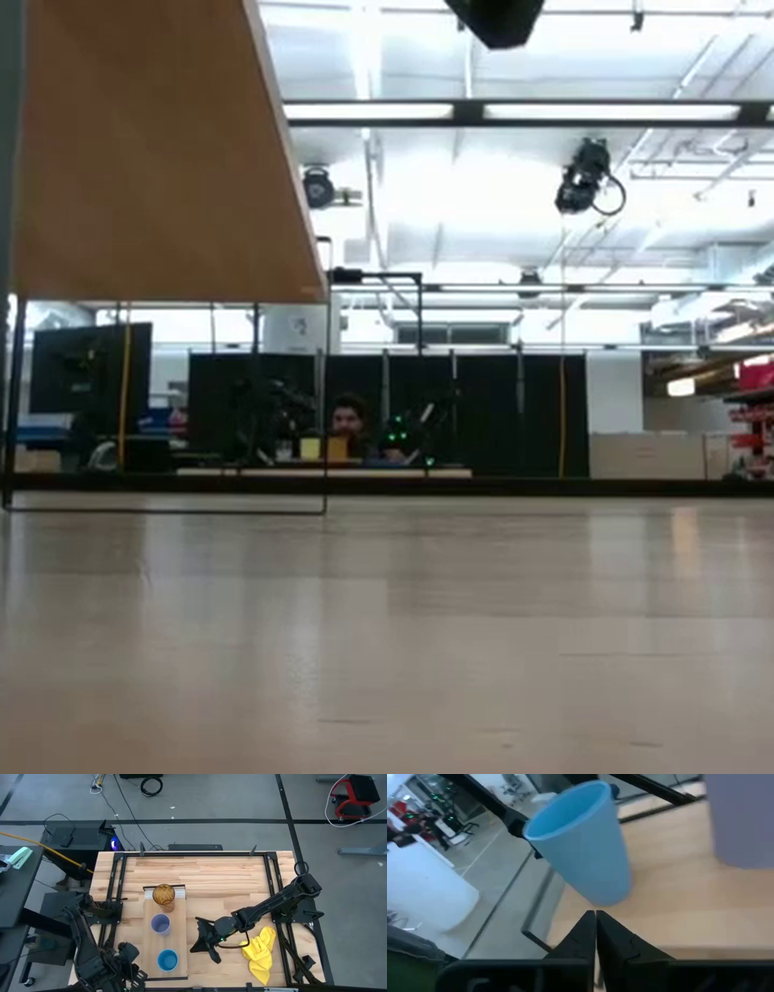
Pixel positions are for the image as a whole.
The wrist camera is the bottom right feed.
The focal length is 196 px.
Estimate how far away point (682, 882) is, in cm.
18.4
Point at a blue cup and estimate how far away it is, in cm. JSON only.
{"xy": [582, 841], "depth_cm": 14.8}
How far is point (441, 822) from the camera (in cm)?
464.5
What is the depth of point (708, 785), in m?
0.13
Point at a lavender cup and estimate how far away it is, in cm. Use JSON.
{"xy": [741, 818], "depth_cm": 13.0}
